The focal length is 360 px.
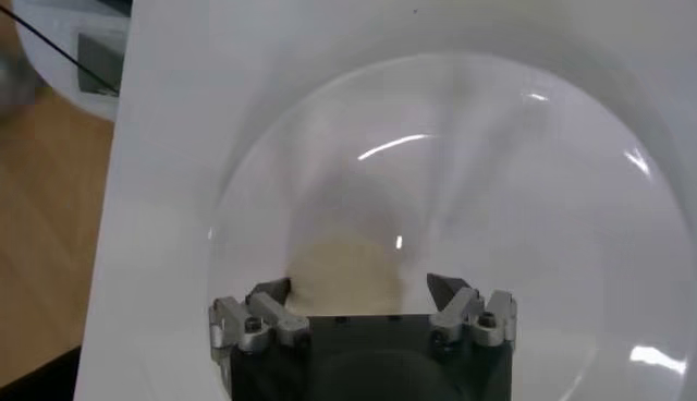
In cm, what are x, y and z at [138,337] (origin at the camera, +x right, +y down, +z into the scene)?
(-16.0, 9.8, 26.8)

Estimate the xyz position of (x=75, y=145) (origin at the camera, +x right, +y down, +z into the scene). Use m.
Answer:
(-0.809, -0.181, 1.042)

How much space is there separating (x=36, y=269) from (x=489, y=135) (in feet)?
4.485

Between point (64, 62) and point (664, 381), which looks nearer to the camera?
point (664, 381)

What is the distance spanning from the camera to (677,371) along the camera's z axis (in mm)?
230

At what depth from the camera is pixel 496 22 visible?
249 mm

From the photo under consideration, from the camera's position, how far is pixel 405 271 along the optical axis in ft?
0.828

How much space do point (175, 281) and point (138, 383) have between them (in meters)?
0.083

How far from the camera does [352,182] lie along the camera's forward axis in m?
0.248

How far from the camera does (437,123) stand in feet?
0.781

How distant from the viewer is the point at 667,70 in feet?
0.806

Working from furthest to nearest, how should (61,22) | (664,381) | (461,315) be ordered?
(61,22), (664,381), (461,315)

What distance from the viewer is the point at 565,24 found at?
9.74 inches

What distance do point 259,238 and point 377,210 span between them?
3.26 inches

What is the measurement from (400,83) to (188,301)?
0.216 meters

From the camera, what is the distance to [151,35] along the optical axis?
260 mm

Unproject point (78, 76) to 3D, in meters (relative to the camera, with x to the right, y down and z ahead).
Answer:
(-0.602, -0.288, 0.785)

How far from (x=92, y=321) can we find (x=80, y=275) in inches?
40.45

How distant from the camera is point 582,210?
240 mm

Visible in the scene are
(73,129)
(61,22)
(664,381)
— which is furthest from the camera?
(73,129)

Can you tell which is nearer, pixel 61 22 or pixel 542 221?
pixel 542 221

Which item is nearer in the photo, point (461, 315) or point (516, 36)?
point (461, 315)

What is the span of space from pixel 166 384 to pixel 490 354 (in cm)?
24.5
